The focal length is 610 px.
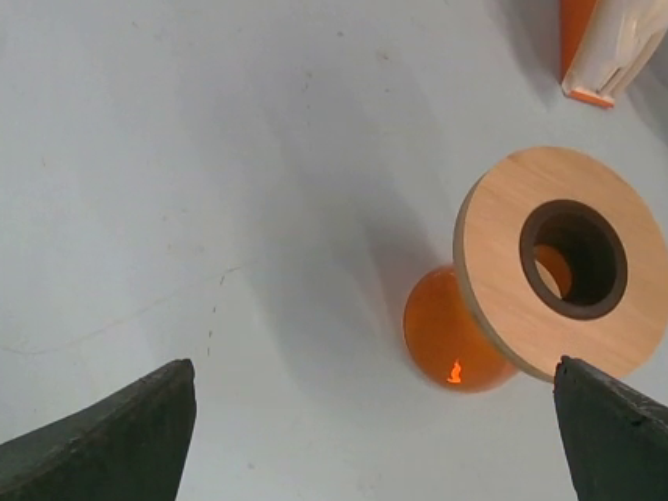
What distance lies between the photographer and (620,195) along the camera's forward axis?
0.308 metres

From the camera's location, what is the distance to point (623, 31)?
0.445 metres

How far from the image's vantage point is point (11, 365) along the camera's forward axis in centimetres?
34.3

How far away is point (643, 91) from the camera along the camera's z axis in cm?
54.1

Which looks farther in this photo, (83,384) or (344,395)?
(344,395)

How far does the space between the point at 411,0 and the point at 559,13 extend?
14.5cm

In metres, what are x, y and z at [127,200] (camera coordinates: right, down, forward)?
(-0.127, -0.030, 0.391)

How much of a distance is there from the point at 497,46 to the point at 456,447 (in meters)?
0.329

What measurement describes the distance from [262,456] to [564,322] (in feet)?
0.630

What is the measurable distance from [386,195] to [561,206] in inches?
6.32

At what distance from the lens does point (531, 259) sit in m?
0.280

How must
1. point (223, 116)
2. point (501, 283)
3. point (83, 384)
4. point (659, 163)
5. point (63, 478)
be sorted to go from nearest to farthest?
point (63, 478) < point (501, 283) < point (83, 384) < point (223, 116) < point (659, 163)

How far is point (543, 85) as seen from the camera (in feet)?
1.679

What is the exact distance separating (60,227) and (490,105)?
0.326 metres

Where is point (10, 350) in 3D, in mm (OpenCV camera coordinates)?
(-178, 56, 346)

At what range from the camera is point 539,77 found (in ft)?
1.685

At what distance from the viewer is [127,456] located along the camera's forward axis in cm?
10.9

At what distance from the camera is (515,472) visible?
1.282 feet

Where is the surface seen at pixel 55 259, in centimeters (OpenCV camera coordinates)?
(-16.2, 0.6, 36.8)

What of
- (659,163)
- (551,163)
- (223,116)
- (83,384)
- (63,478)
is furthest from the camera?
(659,163)

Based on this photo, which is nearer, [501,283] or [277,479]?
[501,283]

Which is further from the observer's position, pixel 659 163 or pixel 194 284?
pixel 659 163

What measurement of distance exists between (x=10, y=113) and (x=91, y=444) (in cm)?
35.3
